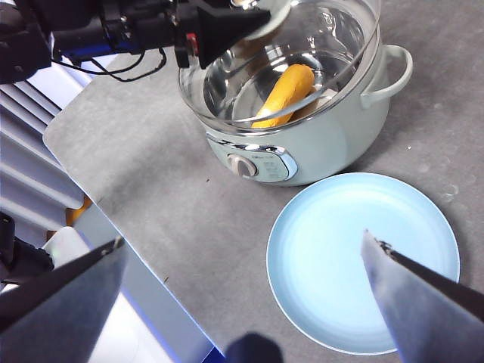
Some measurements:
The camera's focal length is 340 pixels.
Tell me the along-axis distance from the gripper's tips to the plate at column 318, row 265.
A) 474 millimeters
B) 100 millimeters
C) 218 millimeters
C) 218 millimeters
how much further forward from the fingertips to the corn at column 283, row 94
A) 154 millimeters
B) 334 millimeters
B) 334 millimeters
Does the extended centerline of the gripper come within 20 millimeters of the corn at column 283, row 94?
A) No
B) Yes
A) No
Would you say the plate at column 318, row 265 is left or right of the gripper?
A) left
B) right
B) right
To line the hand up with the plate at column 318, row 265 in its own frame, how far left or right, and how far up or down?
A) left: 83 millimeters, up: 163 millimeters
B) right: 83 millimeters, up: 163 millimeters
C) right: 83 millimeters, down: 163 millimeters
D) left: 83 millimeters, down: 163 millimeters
C) right: 83 millimeters, down: 163 millimeters
